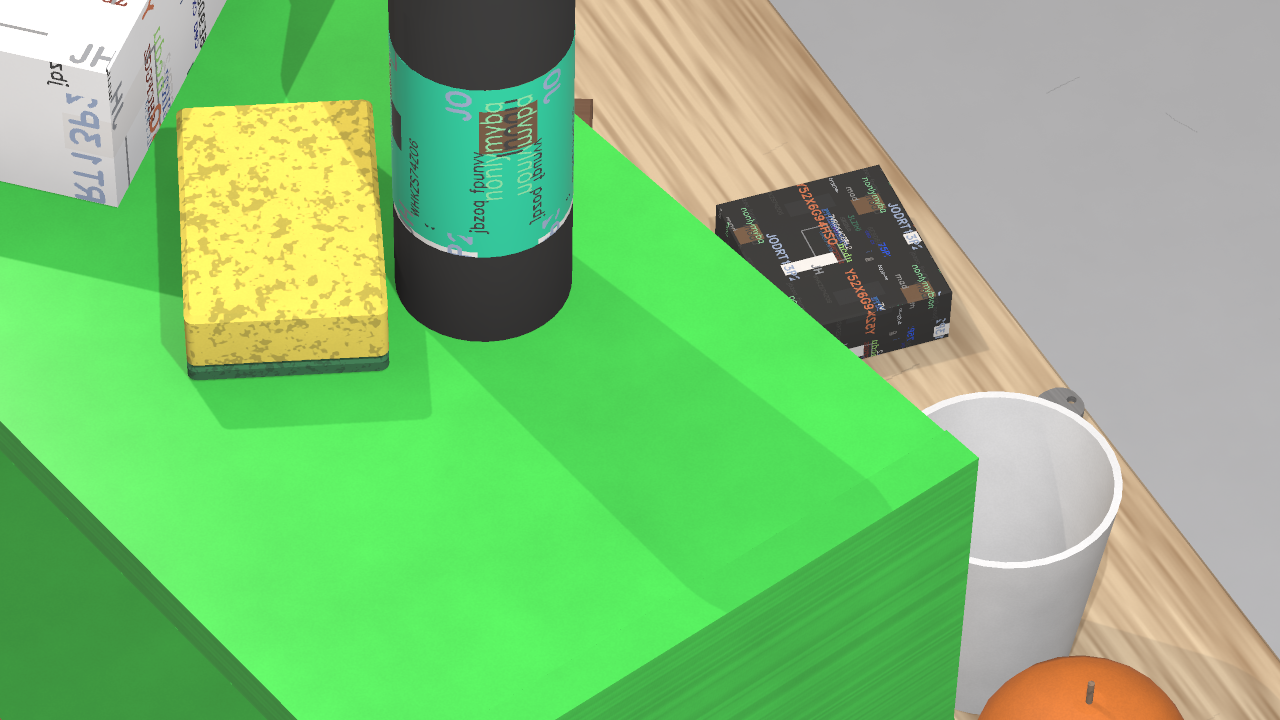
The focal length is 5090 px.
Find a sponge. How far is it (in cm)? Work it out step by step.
Pixel: (281, 240)
Opposite edges: (181, 244), (381, 234)
Span in pixels = √((381 − 181)² + (244 − 234)²) = 200 px
Real span ≈ 6.7 cm
Distance from the camera = focal length × real span / span in pixels = 5090 × 6.7 / 200 = 170.5 cm
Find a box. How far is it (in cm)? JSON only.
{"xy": [844, 259], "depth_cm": 204.9}
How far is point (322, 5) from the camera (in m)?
1.815
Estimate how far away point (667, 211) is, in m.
1.746
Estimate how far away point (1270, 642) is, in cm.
296.2
